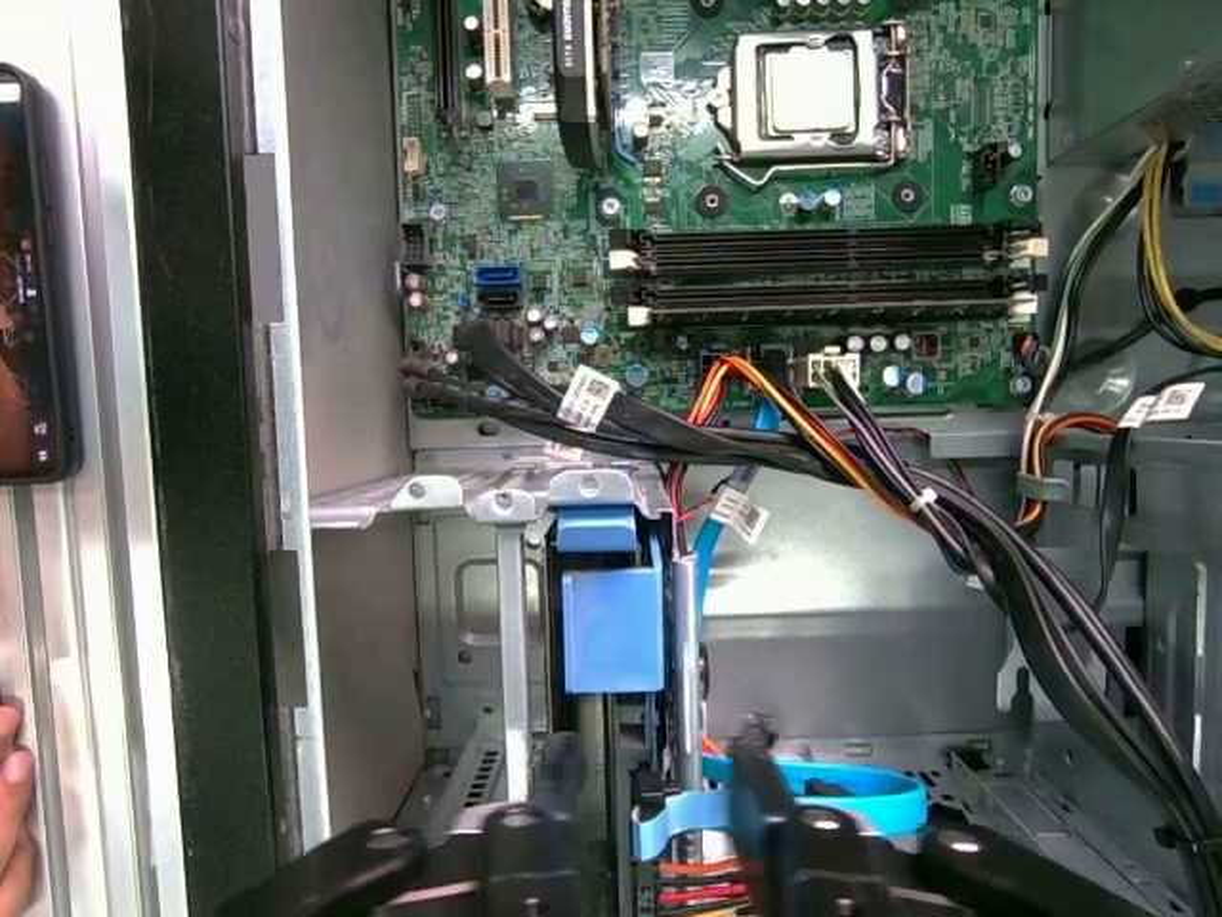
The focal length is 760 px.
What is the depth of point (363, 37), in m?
0.261
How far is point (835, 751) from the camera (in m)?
0.318
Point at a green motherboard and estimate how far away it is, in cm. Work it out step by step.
Position in the image: (499, 199)
Edge pixels: (401, 205), (1037, 205)
Apparent span = 1037 - 401 = 636 px
Real span: about 24.4 cm
Depth = focal length * real span / apparent span = 760 * 24.4 / 636 = 29.2 cm
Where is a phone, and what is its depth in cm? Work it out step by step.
Position in the image: (41, 440)
Edge pixels: (40, 88), (40, 482)
Apparent span = 482 - 88 = 394 px
Real span: about 15.9 cm
Depth = focal length * real span / apparent span = 760 * 15.9 / 394 = 30.7 cm
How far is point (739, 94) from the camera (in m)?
0.283
